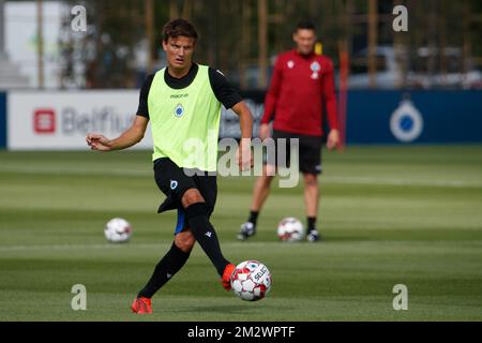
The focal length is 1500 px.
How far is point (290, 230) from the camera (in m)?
17.188
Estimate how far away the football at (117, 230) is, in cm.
1700.0
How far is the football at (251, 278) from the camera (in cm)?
1084.4
